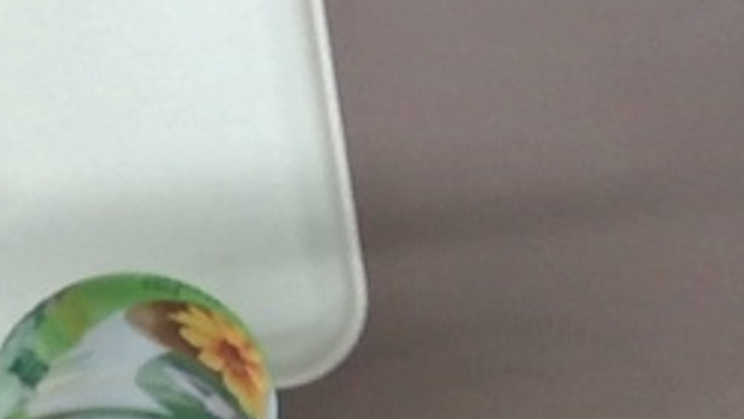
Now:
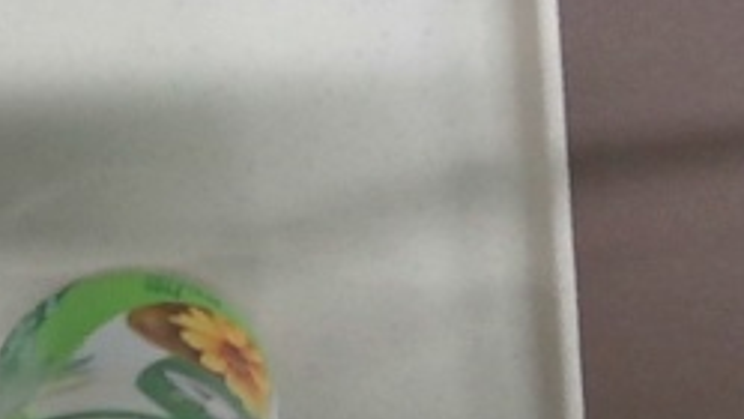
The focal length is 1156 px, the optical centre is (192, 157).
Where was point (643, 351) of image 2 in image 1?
[401, 249]
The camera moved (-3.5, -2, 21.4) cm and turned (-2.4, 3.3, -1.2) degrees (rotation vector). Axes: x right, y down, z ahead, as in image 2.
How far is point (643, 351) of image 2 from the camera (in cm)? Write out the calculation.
In image 1: (401, 249)
Lens distortion: small
Without the rotation = (401, 249) rotated by (2.4, -3.3, 1.2) degrees = (331, 203)
Disparity in x = 331 - 643 = -312 px
Pixels from centre = 331 - 192 = 139 px
Depth = (focal length · move right - pixels from centre · move ahead) / disparity = (1156 · (-3.5) - 139 · 21.4) / (-312) = (-4046 - 2974.6) / (-312) = -7020.6 / (-312) = 22.5 cm
